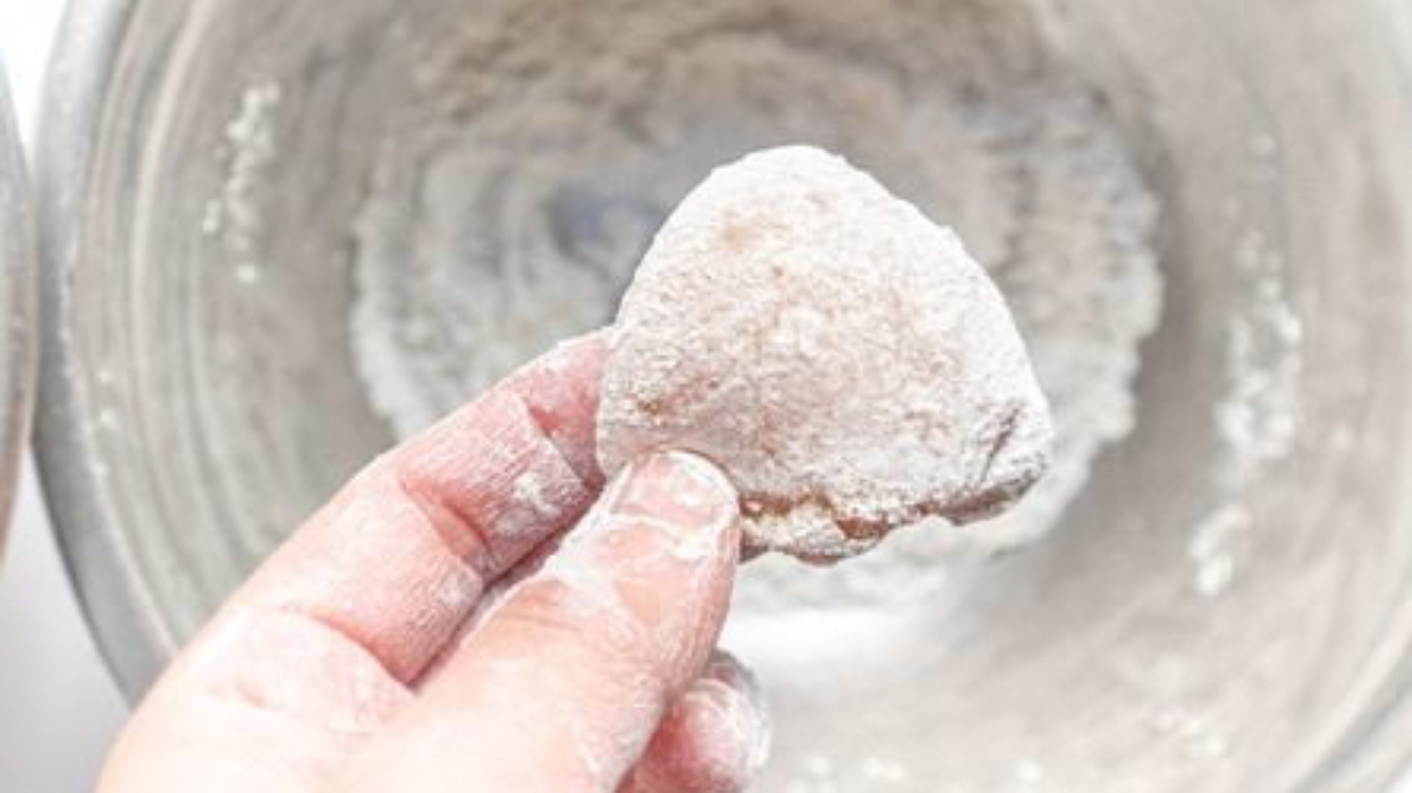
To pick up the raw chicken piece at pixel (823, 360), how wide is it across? 2.1 inches
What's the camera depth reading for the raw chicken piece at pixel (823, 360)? 12.4 inches
